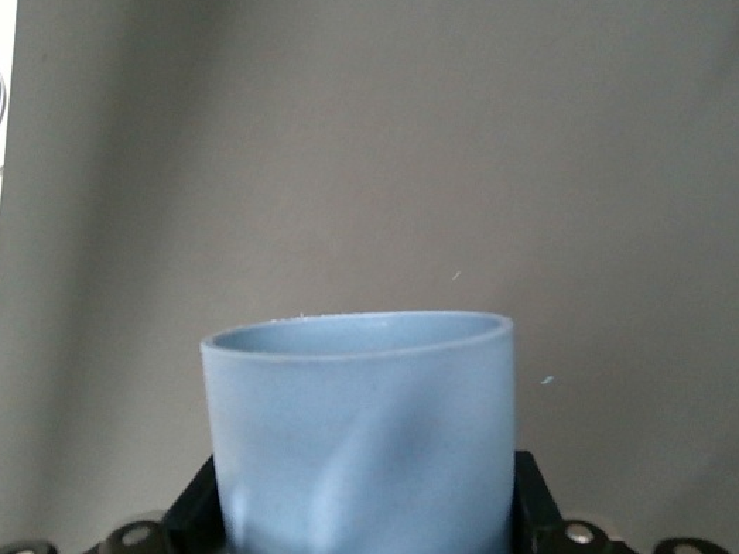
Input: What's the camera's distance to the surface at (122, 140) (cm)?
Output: Roughly 58.1 centimetres.
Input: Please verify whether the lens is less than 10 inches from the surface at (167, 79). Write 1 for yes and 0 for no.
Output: 0
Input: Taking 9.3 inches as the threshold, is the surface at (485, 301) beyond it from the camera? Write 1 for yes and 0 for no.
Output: 1
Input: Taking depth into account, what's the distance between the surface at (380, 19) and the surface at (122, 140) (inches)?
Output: Straight line: 11.7 inches.
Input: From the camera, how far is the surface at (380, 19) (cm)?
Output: Depth: 48.4 centimetres.
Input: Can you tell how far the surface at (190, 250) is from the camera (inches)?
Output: Approximately 24.2 inches.
